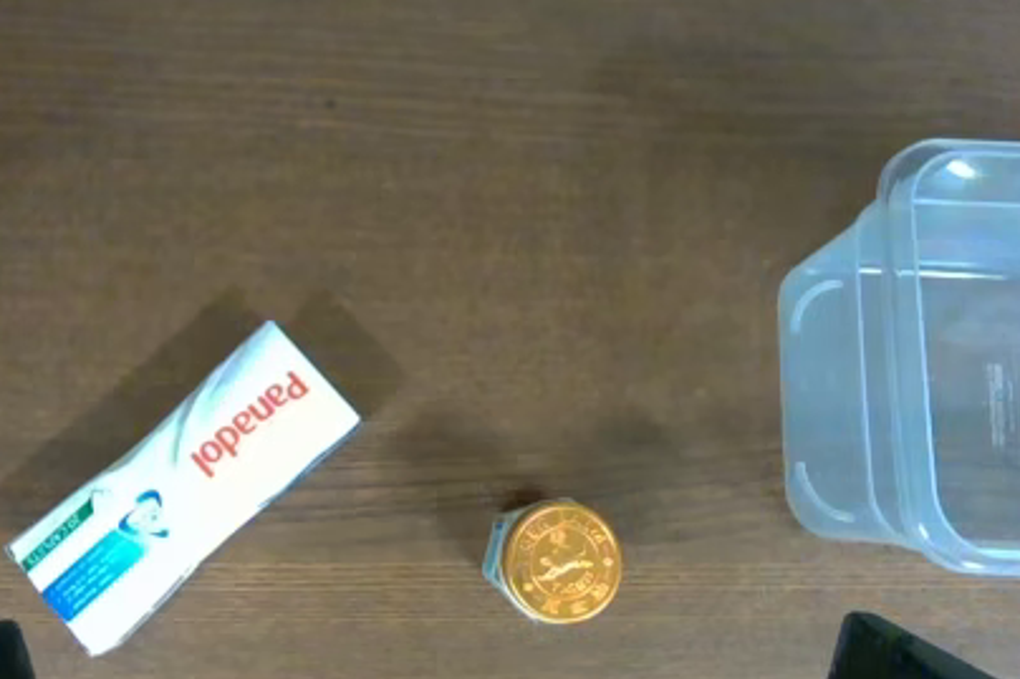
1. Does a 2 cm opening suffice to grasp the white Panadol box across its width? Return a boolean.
False
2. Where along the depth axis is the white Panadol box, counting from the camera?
Approx. 27.9 cm.
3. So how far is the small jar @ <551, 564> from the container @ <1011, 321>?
Approx. 23.9 cm.
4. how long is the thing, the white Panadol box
Approx. 11.9 cm.
